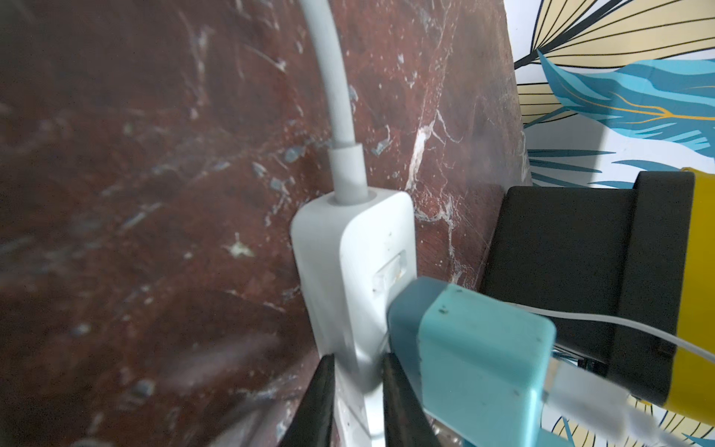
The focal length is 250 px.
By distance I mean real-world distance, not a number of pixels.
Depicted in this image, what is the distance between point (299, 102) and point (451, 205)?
0.456ft

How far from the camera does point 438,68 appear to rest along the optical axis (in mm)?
143

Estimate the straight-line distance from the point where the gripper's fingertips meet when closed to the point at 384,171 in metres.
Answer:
0.078

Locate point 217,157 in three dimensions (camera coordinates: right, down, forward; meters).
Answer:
(-0.037, -0.016, 0.066)

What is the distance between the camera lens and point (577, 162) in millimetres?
406

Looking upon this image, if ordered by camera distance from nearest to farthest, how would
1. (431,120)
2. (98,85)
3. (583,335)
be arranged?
(98,85)
(431,120)
(583,335)

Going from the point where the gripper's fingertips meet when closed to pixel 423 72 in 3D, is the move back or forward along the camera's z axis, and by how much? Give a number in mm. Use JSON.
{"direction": "forward", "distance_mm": 37}

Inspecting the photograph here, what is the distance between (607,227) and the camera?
8.64 inches

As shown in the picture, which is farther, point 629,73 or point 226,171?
point 629,73

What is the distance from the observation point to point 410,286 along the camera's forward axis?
96mm

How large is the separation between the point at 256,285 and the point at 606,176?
56.0cm

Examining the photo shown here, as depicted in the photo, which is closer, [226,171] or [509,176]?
[226,171]

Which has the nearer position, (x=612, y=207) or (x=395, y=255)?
(x=395, y=255)

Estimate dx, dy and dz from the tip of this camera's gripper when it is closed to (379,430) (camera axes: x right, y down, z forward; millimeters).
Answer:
(9, 26, 2)

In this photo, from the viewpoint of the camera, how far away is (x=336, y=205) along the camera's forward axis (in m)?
0.082

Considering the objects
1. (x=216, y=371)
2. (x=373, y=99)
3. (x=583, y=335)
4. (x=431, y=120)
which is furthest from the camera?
(x=583, y=335)

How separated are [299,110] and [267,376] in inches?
3.38

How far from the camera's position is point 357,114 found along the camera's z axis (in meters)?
0.101

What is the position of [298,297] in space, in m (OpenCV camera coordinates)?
(-0.021, 0.026, 0.092)

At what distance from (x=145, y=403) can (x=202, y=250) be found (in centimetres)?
3.8

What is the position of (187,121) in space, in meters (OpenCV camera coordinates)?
(-0.041, -0.023, 0.060)

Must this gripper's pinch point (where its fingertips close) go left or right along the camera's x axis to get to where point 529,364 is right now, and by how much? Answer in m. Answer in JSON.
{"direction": "right", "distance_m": 0.046}

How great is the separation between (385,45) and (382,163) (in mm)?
47

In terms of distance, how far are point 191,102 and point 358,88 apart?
0.061 metres

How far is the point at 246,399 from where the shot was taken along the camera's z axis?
0.083m

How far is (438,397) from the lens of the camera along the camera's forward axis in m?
0.084

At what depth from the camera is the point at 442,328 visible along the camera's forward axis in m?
0.078
